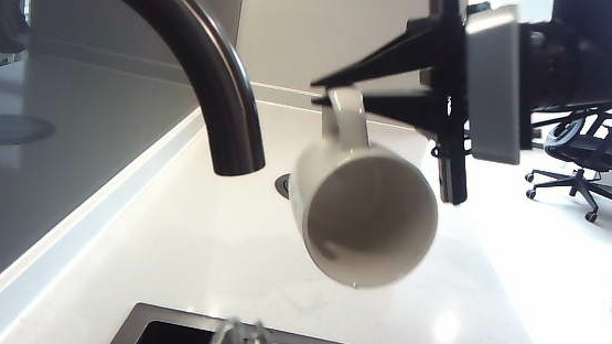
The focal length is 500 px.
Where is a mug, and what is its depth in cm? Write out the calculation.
Pixel: (364, 204)
Edge pixels: (313, 145), (408, 272)
Size in the image = √((408 - 313)² + (272 - 145)²) = 159 px
Actual size ≈ 10.4 cm
Distance from the camera = focal length × actual size / size in the image = 500 × 10.4 / 159 = 32.7 cm
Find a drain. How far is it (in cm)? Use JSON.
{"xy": [280, 185], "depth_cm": 93.4}
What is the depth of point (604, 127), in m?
2.945
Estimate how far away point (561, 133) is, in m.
3.012
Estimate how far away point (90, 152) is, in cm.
66.3
